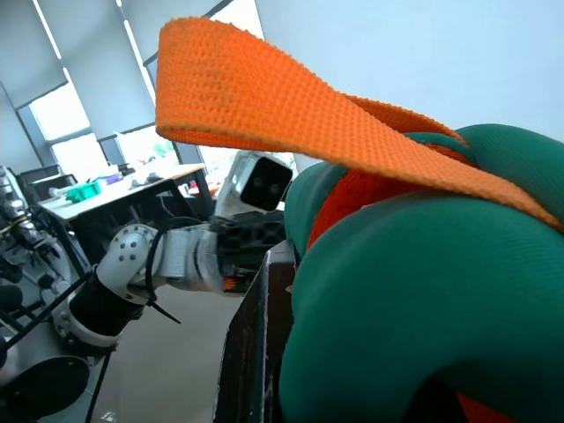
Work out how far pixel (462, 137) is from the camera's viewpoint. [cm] 7.0 cm
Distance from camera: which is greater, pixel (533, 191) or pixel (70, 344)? pixel (70, 344)
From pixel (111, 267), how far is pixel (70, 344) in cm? 8.7 cm
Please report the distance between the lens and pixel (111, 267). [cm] 31.8 cm
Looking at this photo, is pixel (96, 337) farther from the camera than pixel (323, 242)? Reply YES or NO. YES
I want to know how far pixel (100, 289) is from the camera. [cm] 32.2 cm
